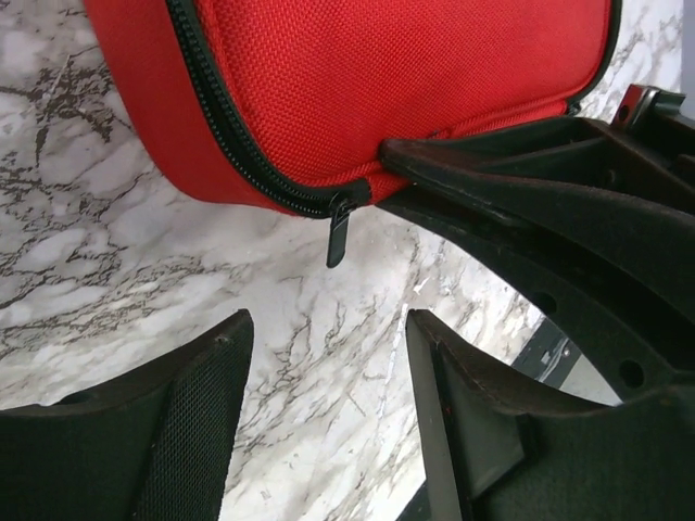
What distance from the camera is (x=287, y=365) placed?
25.9cm

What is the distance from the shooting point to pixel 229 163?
12.6 cm

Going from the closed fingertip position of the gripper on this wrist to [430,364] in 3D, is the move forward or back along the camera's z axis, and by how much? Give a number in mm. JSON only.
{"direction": "back", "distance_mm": 40}

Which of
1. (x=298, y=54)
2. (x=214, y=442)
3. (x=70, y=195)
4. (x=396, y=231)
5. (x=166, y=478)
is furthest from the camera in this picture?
(x=396, y=231)

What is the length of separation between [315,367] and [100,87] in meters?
0.19

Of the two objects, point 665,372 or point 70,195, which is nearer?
point 665,372

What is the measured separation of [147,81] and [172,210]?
0.220 ft

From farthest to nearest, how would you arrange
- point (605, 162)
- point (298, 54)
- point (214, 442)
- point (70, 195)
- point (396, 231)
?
point (396, 231)
point (70, 195)
point (605, 162)
point (298, 54)
point (214, 442)

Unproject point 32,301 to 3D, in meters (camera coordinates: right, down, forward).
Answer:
(-0.129, 0.014, 0.169)

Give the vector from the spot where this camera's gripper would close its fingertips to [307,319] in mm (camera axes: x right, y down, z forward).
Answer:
(-20, 14, 113)

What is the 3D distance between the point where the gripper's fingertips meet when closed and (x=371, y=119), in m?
0.07

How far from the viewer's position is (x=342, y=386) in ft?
0.96

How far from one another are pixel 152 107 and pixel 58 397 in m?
0.13

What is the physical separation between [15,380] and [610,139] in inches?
9.68

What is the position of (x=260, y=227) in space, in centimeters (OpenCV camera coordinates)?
(-4.9, -2.1, 22.9)

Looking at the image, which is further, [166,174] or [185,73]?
[166,174]

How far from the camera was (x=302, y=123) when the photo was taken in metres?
0.13

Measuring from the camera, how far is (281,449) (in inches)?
10.56

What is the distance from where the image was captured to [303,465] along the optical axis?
0.28 meters

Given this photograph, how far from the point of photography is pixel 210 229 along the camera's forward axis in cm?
21.2

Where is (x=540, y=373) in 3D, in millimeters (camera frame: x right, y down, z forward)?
(224, 128, 503)

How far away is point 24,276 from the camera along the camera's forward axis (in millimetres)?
166

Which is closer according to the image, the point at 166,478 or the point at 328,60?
the point at 166,478

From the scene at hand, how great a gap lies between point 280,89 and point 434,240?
222mm

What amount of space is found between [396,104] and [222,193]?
76mm

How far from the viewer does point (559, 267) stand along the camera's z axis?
0.14 meters

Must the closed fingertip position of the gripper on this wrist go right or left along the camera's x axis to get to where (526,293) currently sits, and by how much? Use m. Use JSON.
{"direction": "right", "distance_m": 0.067}
